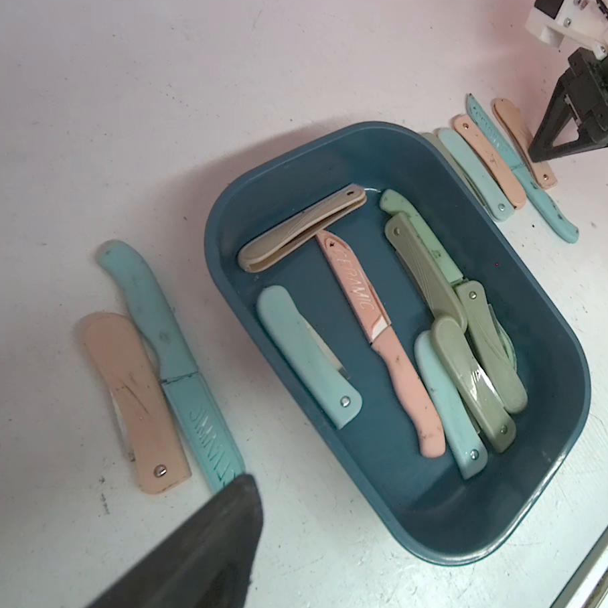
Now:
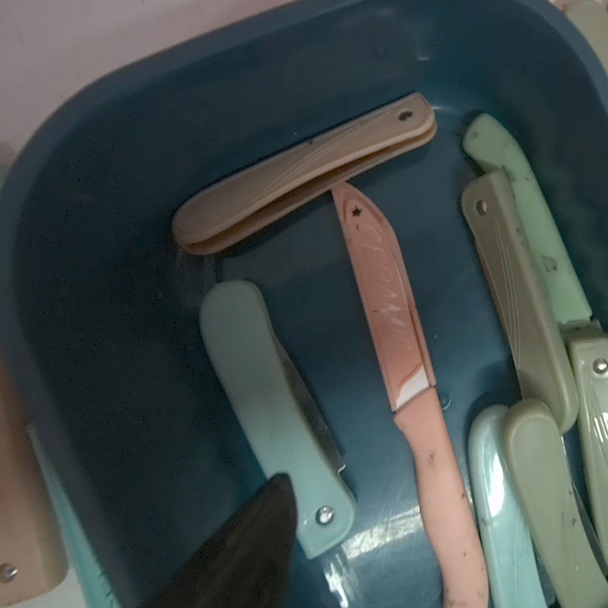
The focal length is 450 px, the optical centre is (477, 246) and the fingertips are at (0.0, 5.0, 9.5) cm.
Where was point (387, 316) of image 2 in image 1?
[358, 293]
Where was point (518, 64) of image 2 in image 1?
[403, 161]
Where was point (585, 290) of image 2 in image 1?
[457, 264]
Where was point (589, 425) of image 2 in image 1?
[475, 328]
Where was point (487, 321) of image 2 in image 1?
[410, 290]
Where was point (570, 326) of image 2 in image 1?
[454, 283]
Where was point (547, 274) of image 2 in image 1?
[436, 258]
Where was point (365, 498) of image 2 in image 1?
[363, 395]
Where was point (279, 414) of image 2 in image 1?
[310, 350]
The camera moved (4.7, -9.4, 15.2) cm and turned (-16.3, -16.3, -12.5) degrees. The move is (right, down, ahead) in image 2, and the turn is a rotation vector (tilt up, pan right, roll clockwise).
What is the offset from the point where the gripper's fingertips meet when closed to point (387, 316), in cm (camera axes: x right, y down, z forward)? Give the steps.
In image 1: (358, 293)
Lens distortion: small
Corrected for the turn = (358, 293) rotated by (16.3, 16.3, 12.5) degrees = (495, 152)
Disparity in y = 152 - 316 = -164 px
Pixels from centre = 152 - 246 = -94 px
Depth = (focal length * move down - pixels from centre * move ahead) / disparity = (450 * (-9.4) - (-94) * 15.2) / (-164) = (-4230 - (-1428.8)) / (-164) = -2801.2 / (-164) = 17.1 cm
Right of the camera: about -3.4 cm
Down from the camera: about 2.5 cm
Offset = (right, down, depth) - fingertips = (-3.4, 2.5, 17.1) - (0.0, 5.0, 9.5) = (-3.4, -2.5, 7.6) cm
Between the fingers? no
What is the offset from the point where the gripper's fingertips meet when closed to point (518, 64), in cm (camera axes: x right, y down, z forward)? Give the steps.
In image 1: (403, 161)
Lens distortion: small, but non-square pixels can throw off triangulation
Depth by eye: about 15.6 cm
Right of the camera: about 1.4 cm
Down from the camera: about -5.9 cm
Offset = (right, down, depth) - fingertips = (1.4, -5.9, 15.6) - (0.0, 5.0, 9.5) = (1.4, -10.9, 6.1) cm
Between the fingers? no
